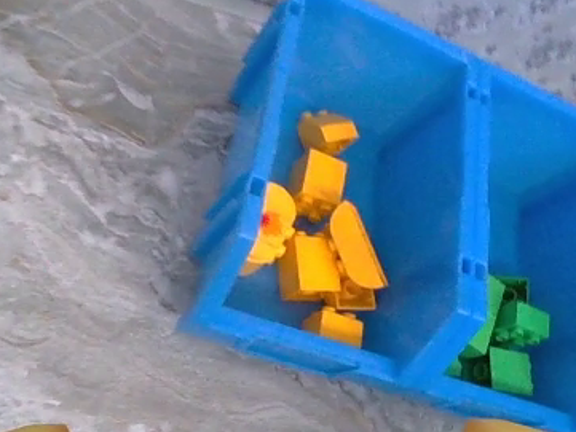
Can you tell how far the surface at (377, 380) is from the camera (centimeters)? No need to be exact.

The surface at (377, 380) lies at roughly 41 cm from the camera.

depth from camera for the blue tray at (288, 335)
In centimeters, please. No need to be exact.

The blue tray at (288, 335) is at a depth of 38 cm.

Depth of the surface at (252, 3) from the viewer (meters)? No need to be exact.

The estimated depth of the surface at (252, 3) from the camera is 0.56 m.

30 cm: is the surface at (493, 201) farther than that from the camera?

Yes

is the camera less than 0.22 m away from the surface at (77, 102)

No

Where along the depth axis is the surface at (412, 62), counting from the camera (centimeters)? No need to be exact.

The surface at (412, 62) sits 46 cm from the camera.

